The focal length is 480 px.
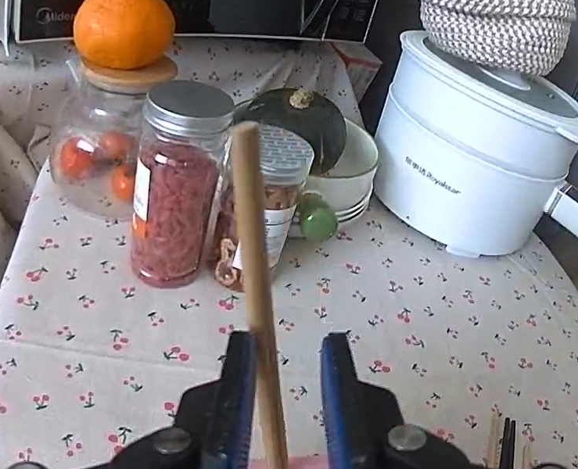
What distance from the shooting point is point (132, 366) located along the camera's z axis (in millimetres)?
298

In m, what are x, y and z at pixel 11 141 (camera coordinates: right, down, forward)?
(-0.293, -0.098, 0.441)

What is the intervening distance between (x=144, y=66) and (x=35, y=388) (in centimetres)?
25.6

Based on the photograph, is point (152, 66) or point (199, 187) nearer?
point (199, 187)

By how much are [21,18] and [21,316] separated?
0.268 meters

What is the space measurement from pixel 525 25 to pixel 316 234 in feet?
0.928

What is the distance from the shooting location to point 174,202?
0.314 metres

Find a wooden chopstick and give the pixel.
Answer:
(263, 354)

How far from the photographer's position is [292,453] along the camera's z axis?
279 mm

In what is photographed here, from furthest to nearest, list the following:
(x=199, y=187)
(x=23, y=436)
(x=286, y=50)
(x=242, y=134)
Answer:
1. (x=286, y=50)
2. (x=199, y=187)
3. (x=23, y=436)
4. (x=242, y=134)

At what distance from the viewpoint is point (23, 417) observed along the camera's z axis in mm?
244

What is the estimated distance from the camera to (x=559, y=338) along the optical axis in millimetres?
427

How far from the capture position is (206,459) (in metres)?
0.076

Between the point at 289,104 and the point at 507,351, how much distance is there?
0.301 m

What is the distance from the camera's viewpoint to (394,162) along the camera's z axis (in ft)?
1.594

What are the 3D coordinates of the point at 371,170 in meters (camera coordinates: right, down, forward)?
(0.076, -0.059, 0.438)

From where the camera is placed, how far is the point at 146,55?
0.347 metres
